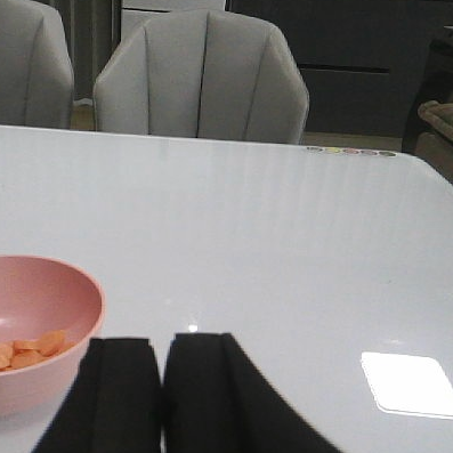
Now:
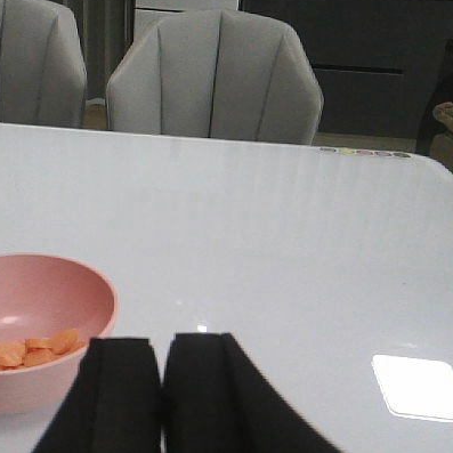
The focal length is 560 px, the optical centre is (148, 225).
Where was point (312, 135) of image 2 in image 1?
[299, 134]
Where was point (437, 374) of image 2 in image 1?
[425, 370]
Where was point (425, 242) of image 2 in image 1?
[410, 239]
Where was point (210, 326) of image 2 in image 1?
[201, 326]
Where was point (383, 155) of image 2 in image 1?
[369, 154]
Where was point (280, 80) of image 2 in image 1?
[266, 80]
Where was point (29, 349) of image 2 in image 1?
[16, 351]
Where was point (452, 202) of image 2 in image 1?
[437, 200]
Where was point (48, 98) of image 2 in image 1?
[35, 99]
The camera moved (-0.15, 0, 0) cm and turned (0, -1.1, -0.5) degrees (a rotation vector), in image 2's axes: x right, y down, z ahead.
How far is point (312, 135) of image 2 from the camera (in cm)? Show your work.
In image 1: (299, 134)
Lens distortion: small
Without the rotation = (299, 134) rotated by (0, 1.1, 0.5) degrees = (311, 135)
Disparity in x = 311 − 312 = -1 px, too small to triangulate
Depth ≈ 121.2 cm
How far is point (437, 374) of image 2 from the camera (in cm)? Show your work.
In image 1: (425, 370)
Lens distortion: small
Without the rotation = (425, 370) rotated by (0, 1.1, 0.5) degrees = (437, 374)
Disparity in x = 437 − 437 = 0 px, too small to triangulate
Depth ≈ 41.3 cm
